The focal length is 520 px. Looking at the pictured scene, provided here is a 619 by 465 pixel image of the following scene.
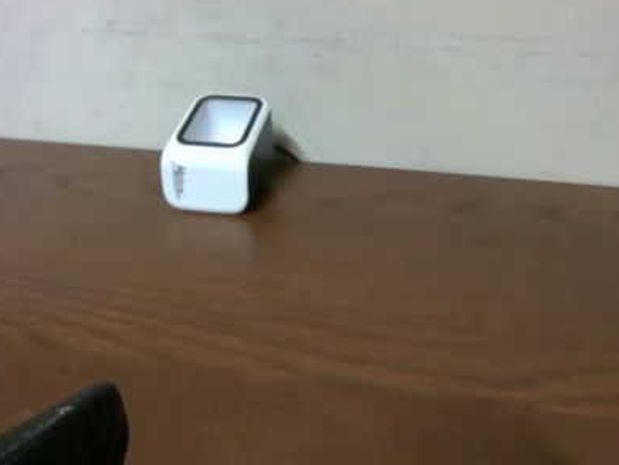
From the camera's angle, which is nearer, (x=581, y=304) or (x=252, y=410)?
(x=252, y=410)

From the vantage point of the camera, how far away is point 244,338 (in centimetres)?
35.8

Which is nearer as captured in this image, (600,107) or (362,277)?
(362,277)

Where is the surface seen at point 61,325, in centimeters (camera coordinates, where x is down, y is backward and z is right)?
(6.5, -38.7, -17.2)

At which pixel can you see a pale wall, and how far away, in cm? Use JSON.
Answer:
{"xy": [514, 51], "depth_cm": 49.5}

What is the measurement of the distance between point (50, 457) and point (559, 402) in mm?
287

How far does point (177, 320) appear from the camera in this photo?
15.02 inches

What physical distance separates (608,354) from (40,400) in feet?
1.16

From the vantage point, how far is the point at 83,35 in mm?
626

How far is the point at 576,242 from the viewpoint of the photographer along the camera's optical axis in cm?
43.4

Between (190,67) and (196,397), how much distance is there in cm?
41.0

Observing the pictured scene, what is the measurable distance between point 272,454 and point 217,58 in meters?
0.45

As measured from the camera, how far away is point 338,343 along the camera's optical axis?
1.139ft

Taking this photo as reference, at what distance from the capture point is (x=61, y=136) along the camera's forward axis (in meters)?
0.70

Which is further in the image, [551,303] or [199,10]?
[199,10]

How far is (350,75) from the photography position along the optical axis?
55.6 centimetres

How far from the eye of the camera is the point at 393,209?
1.660 ft

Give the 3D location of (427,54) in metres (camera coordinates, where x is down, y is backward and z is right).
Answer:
(-0.183, -0.522, 0.122)
